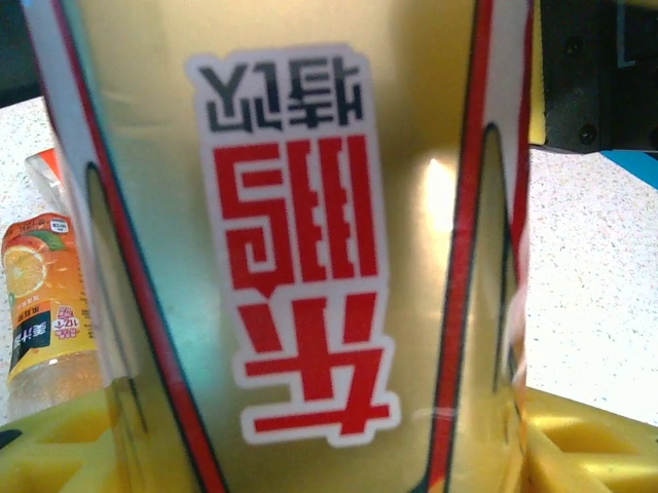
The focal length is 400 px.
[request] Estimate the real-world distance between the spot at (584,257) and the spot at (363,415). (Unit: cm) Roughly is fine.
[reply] 43 centimeters
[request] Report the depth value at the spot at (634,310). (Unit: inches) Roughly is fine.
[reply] 15 inches
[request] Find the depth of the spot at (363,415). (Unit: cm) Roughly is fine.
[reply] 5 centimeters
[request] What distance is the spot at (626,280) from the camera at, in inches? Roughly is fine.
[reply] 15 inches
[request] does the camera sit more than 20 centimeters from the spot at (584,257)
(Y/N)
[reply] Y
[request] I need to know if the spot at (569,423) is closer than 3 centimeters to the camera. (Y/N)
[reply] N
